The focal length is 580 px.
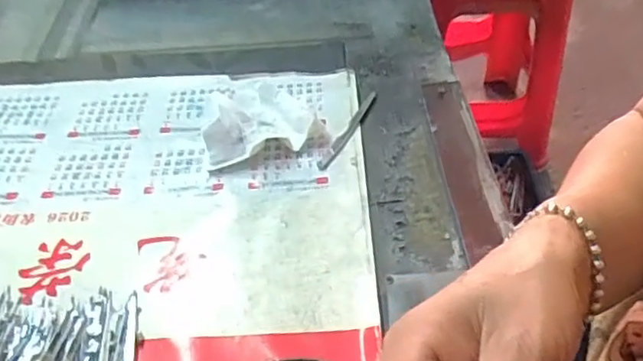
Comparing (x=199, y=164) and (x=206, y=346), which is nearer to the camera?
(x=206, y=346)

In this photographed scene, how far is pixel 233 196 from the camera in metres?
0.447

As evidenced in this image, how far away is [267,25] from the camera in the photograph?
621 millimetres

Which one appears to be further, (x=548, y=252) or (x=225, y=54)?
(x=225, y=54)

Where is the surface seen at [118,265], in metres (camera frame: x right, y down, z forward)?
(-0.141, 0.059, 0.404)

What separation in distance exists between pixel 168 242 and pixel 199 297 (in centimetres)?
5.6

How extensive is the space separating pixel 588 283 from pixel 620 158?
0.113 m

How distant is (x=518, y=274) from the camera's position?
0.228 meters

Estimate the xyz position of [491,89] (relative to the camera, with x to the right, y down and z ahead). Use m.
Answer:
(0.494, -0.263, 1.688)

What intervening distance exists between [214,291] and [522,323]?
0.744 feet

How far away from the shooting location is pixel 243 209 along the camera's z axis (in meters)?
0.436

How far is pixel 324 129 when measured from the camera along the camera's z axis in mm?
492

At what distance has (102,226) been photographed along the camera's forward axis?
0.431 m

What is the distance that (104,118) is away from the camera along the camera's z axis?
52.9cm

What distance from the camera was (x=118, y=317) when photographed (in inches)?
14.58

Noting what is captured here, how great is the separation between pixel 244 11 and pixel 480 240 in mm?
399

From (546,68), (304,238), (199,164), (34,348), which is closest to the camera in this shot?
(34,348)

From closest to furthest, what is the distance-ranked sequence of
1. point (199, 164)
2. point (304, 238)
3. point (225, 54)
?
point (304, 238), point (199, 164), point (225, 54)

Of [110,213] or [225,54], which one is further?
[225,54]

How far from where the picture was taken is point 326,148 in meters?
0.474

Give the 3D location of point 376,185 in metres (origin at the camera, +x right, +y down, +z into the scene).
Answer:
(0.042, 0.004, 0.445)

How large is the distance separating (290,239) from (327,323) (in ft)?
0.239

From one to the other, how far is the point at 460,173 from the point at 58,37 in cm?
46.5
